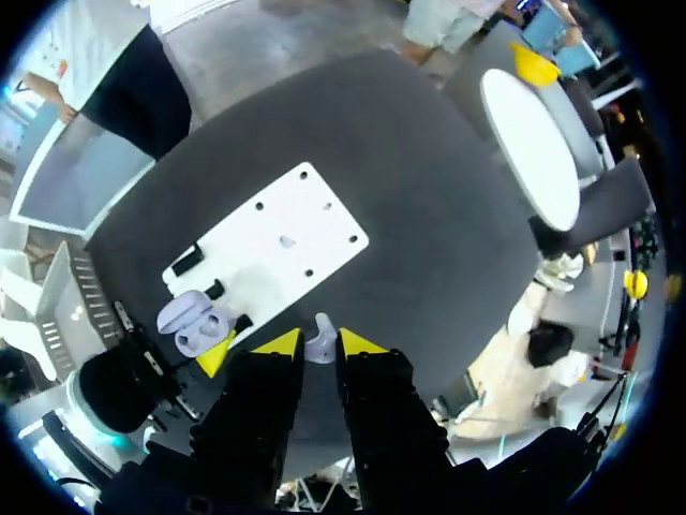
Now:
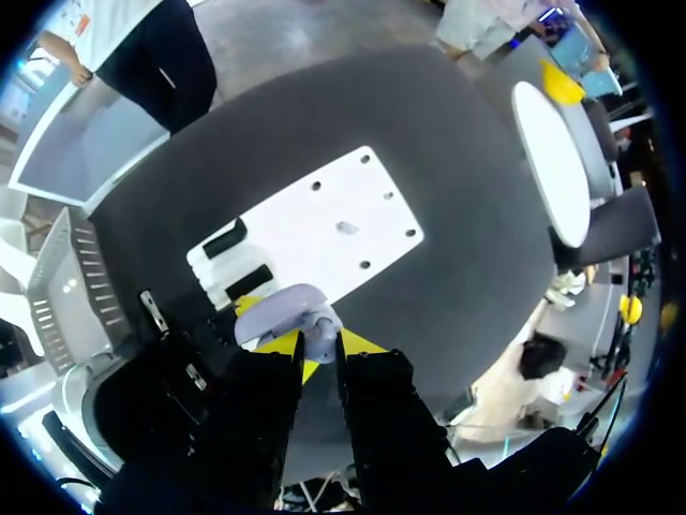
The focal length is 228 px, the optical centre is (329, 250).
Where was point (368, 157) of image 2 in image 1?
[305, 173]
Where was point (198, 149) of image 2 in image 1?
[166, 183]
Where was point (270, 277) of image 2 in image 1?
[223, 290]
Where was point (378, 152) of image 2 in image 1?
[318, 167]
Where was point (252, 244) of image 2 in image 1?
[212, 261]
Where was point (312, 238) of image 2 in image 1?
[259, 253]
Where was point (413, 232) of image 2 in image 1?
[355, 238]
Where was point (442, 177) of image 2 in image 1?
[387, 180]
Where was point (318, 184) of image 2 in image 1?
[260, 204]
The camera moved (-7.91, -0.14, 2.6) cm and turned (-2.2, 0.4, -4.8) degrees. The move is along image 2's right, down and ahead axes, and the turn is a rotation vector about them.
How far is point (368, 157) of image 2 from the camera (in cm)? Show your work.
Same point in image 1: (305, 173)
Lens distortion: too large to triangulate
Depth ≈ 29.6 cm
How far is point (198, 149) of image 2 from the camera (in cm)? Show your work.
Same point in image 1: (166, 183)
Lens distortion: too large to triangulate
Depth ≈ 27.1 cm
